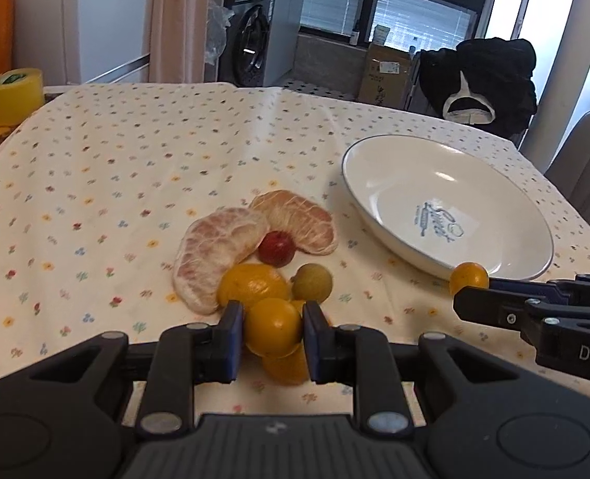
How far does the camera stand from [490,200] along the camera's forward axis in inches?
14.46

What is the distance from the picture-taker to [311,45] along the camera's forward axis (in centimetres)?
258.4

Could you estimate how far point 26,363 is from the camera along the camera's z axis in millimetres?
173

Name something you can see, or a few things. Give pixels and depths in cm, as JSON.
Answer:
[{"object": "floral cloth", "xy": [97, 209], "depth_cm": 27.6}, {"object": "small orange fruit", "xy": [272, 326], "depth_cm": 13.6}]

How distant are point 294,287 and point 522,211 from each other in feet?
0.84

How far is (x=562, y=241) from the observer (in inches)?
14.52

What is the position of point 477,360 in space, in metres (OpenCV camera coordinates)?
(0.044, 0.029, 0.082)

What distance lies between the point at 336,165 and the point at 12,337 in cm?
32.9

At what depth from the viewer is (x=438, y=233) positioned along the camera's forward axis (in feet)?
1.08

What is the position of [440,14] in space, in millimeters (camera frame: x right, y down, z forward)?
(1072, -1588, 2294)

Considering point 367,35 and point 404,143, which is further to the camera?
point 367,35

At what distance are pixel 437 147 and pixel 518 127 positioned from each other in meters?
0.96

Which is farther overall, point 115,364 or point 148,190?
point 148,190

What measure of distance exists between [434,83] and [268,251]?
1.13m

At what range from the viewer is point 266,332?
0.443 feet

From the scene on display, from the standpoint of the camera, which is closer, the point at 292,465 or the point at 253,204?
the point at 292,465

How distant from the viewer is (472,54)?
1.09 metres

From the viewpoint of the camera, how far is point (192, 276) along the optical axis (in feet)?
0.76
